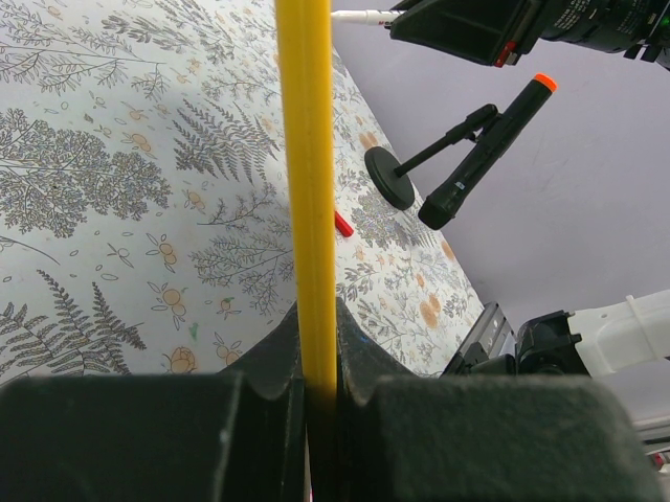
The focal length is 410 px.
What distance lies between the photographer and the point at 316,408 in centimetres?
8.1

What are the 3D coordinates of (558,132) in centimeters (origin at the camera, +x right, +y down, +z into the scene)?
(38.6, -20.5, 67.8)

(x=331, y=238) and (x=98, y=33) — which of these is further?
(x=98, y=33)

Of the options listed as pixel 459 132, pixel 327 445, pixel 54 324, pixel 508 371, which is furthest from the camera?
pixel 459 132

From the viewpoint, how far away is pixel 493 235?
0.760 metres

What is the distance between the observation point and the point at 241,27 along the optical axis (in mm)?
537

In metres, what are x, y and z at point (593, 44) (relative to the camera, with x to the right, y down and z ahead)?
(0.216, -0.171, 0.328)

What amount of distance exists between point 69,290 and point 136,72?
0.215m

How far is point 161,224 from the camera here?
294mm

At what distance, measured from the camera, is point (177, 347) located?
0.259 m

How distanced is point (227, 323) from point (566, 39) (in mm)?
343

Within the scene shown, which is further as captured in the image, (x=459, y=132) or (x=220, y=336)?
(x=459, y=132)

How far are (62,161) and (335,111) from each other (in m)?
0.463

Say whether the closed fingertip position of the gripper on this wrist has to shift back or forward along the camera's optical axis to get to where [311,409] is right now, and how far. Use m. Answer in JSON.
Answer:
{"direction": "back", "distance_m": 0.068}

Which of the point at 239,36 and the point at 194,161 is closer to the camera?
the point at 194,161

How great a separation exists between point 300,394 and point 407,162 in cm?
61.4

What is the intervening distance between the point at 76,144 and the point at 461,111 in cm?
66.0

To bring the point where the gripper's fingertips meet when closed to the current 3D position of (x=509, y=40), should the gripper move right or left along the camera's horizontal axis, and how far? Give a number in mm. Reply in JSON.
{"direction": "right", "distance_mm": 136}

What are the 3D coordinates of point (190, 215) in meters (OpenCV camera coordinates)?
(-0.106, -0.030, 0.318)

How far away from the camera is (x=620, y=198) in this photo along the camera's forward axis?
651 mm

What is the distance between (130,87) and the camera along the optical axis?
1.097ft

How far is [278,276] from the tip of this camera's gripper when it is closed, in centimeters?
21.8

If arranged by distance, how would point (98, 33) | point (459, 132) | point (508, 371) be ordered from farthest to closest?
point (459, 132) > point (508, 371) > point (98, 33)

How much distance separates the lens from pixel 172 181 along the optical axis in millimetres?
320

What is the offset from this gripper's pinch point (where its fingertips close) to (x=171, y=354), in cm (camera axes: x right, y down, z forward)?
(-9.5, 4.4, 10.5)

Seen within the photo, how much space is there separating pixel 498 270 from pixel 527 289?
2.33 inches

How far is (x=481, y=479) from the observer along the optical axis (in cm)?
3.0
